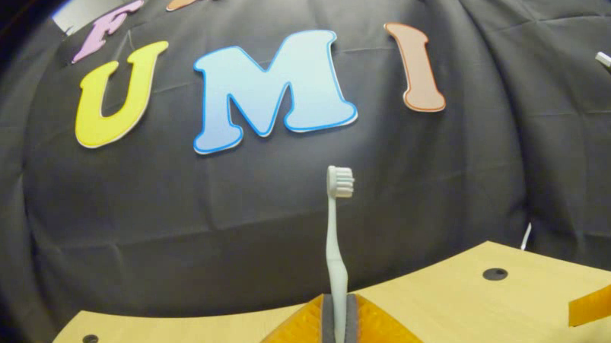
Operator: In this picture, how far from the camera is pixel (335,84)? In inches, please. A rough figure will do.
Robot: About 26 in
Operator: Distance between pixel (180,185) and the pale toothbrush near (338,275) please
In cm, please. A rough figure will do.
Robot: About 60 cm
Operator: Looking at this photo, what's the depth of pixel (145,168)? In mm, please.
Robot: About 599 mm
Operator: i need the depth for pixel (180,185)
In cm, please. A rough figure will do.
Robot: About 60 cm
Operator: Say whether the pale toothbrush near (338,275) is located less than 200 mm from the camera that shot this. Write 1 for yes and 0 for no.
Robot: 1
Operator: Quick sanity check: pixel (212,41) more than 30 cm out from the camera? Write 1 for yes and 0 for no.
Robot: 1
